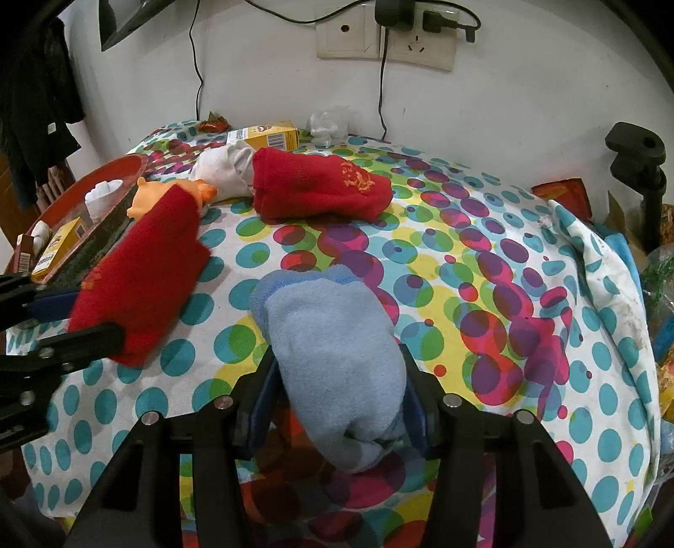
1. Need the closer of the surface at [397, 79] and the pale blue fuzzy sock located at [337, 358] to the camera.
pale blue fuzzy sock located at [337, 358]
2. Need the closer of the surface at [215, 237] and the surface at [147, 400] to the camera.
surface at [147, 400]
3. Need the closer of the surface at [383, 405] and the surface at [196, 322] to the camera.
surface at [383, 405]
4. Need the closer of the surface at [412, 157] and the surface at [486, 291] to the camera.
surface at [486, 291]
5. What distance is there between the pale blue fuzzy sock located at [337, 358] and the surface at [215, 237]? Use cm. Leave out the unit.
15.1
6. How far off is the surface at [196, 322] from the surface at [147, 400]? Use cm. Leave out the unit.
5.8
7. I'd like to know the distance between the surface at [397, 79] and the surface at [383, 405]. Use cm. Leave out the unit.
32.2
